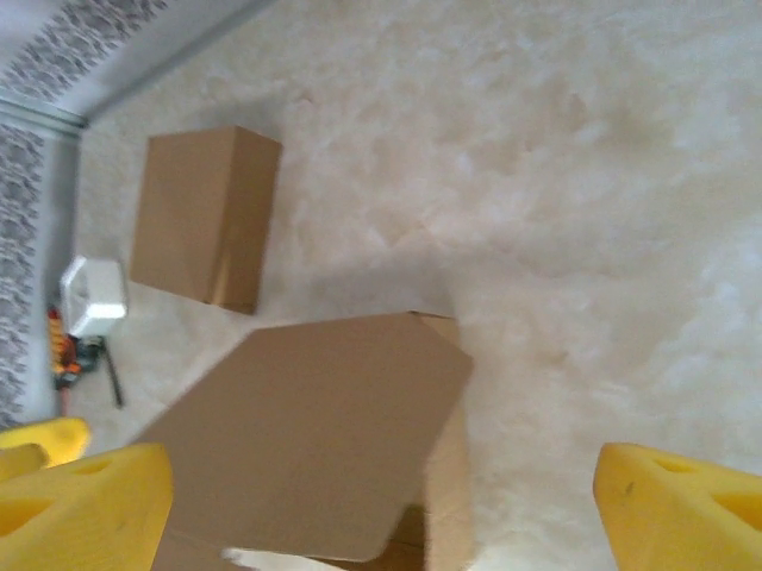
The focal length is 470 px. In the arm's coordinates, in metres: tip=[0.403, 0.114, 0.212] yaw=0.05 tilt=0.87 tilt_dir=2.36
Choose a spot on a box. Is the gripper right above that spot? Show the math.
Box: pixel (205, 208)
Spot straight below the gripper: (614, 397)
Offset right in the image ≈ -0.302 m
Offset up in the image ≈ 0.152 m
Image right, in the arm's axes = (cos(yaw), sin(yaw)) = (cos(0.05), sin(0.05)) = (0.999, 0.050)
Image up, in the arm's axes = (-sin(yaw), cos(yaw)) = (-0.050, 0.999)
Move = offset right × image right + offset up × image up = -0.302 × (0.999, 0.050) + 0.152 × (-0.050, 0.999) = (-0.309, 0.137) m
Target = tip + move = (0.403, 0.114) + (-0.309, 0.137) = (0.094, 0.251) m
Distance to move = √((-0.309)² + 0.137²) = 0.338 m
Lined up (within 0.02 m)? 0.338 ≥ 0.02, so no
